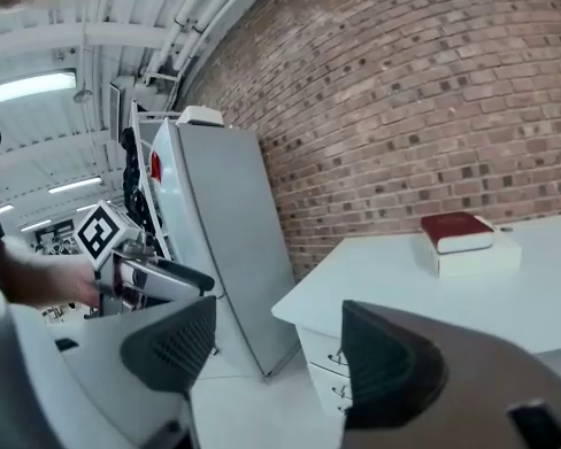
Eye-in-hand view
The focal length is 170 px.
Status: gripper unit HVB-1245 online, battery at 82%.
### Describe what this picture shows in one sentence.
A wide-angle view past dark gripper fingers shows a room with a brick wall, a tall grey fridge, and a white counter with a dark red book lying on a pale box.

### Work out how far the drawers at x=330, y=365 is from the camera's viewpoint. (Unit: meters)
Depth: 0.466 metres.

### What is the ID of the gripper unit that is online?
Unit HVB-1245

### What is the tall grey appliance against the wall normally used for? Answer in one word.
Cooling

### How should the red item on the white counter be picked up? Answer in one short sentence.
Grip it firmly by its closed sides so that it doesn't fall open.

